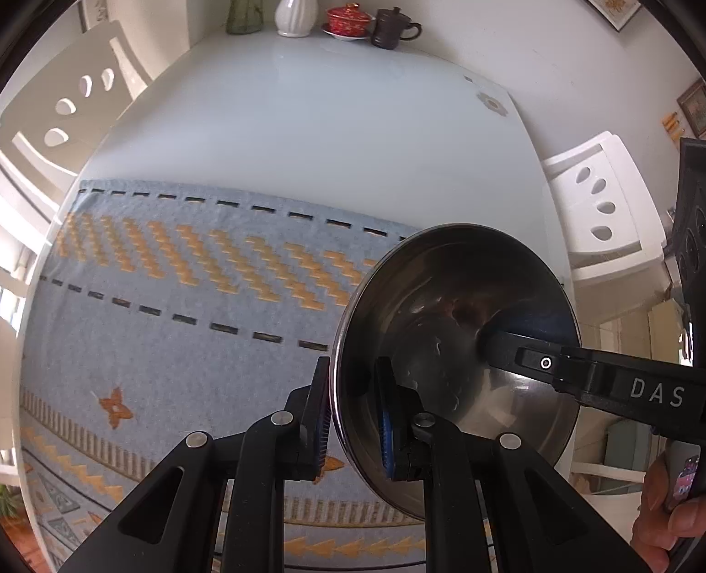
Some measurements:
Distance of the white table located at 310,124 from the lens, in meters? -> 0.321 meters.
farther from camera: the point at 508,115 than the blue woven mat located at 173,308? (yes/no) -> Yes.
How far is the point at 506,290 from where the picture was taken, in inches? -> 5.3 inches.
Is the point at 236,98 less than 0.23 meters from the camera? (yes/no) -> No.
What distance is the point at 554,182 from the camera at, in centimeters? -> 52.6 centimeters.
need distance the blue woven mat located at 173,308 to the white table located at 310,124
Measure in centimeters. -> 27.4 centimeters.
